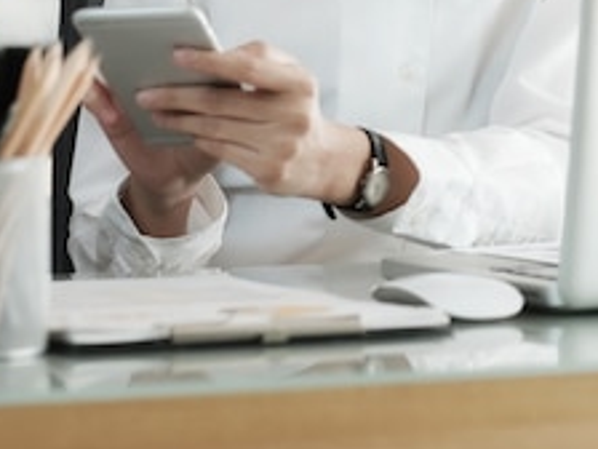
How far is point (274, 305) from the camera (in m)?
1.633
